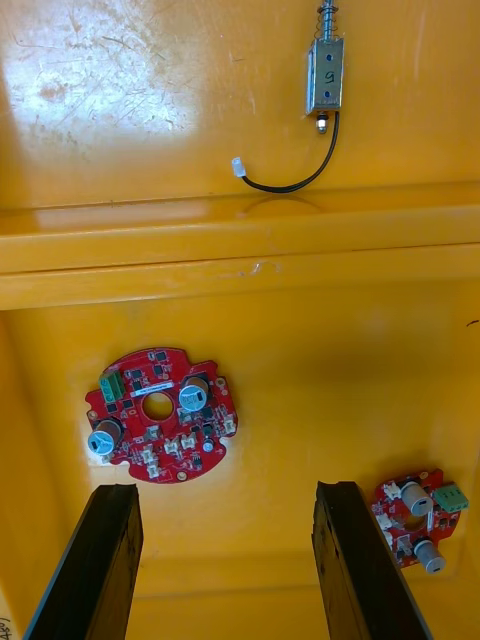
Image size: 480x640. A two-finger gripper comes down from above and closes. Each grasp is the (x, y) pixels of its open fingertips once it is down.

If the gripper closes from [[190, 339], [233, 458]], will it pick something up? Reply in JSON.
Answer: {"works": false, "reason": "slips"}

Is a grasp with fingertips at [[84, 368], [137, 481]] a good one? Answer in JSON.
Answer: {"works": true}

